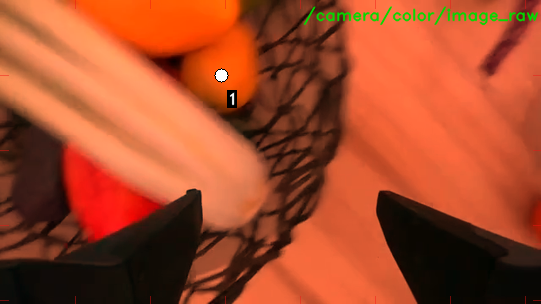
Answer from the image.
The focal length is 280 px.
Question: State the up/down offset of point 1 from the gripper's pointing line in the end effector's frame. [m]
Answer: 0.042 m up

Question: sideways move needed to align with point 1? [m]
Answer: 0.041 m to the left

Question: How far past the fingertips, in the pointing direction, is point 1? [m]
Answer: 0.088 m

